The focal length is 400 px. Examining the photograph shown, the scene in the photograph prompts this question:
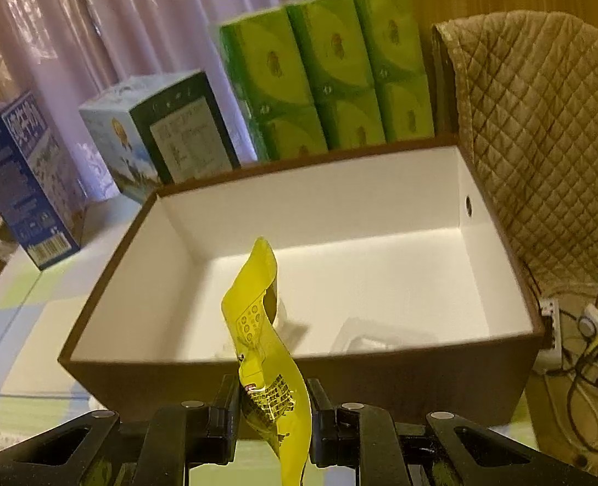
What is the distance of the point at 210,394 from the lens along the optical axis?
26.4 centimetres

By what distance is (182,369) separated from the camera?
24.6 cm

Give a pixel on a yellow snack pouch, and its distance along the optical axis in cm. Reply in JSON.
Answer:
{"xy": [268, 342], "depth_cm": 11.5}

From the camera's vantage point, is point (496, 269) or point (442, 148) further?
point (442, 148)

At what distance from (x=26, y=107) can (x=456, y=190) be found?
27.52 inches

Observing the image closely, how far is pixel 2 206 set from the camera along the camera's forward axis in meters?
0.541

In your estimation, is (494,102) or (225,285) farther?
(494,102)

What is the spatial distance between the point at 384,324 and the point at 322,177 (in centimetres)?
16.4

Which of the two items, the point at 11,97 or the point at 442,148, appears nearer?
the point at 442,148

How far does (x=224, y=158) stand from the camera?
603 millimetres

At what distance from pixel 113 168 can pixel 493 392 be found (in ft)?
2.274

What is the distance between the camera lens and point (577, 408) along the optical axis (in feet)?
1.716

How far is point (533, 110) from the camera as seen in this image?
1.812 ft

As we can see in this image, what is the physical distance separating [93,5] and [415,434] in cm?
162.3

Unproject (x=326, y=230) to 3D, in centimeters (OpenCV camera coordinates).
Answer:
(3.2, -1.5, 47.3)

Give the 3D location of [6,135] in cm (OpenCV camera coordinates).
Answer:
(-43.4, -17.8, 49.2)

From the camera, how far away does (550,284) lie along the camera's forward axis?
730mm

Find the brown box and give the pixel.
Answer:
[310,370]

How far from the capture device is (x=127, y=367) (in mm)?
255
